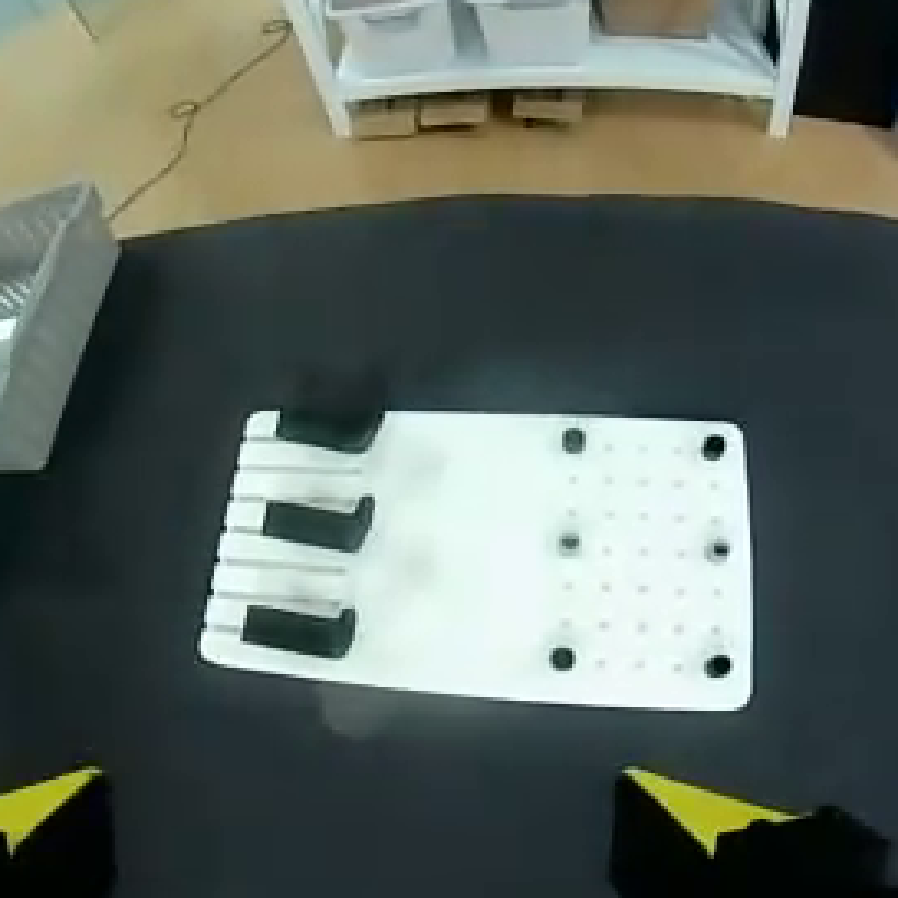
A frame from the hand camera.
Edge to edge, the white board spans 0.155 m.
